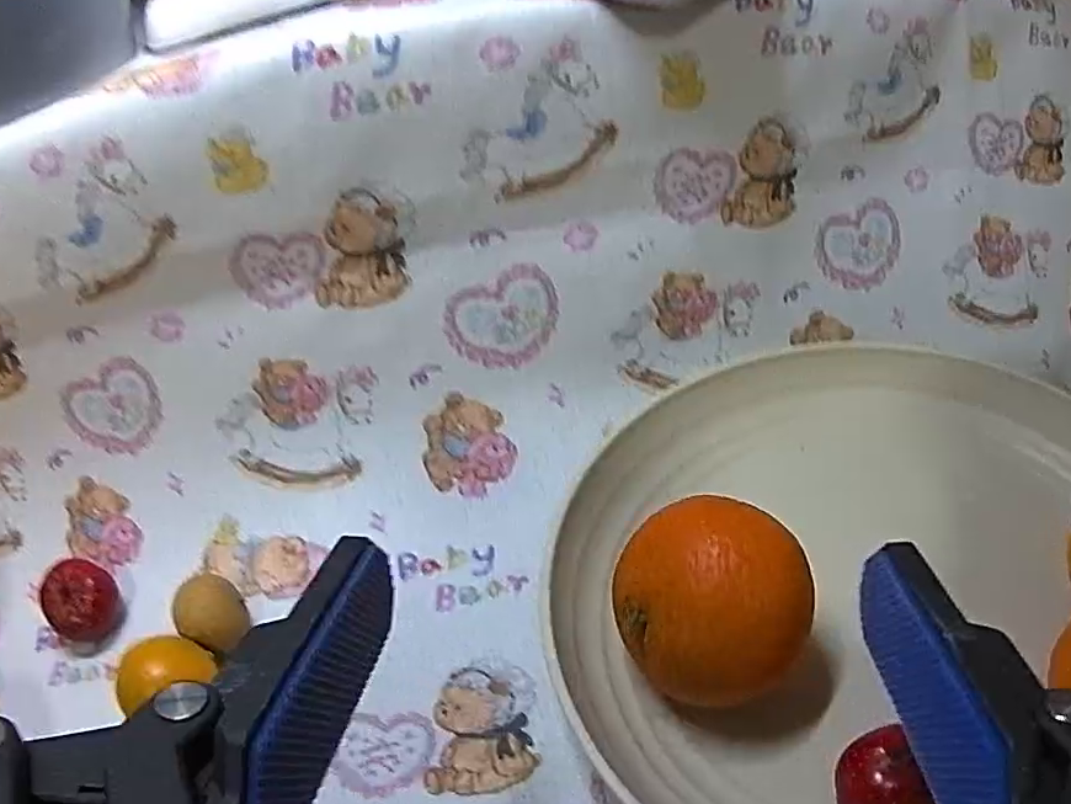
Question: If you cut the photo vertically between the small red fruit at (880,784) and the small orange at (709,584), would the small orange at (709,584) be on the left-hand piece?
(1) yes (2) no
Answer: (1) yes

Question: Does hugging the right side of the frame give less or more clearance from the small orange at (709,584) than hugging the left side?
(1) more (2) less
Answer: (2) less

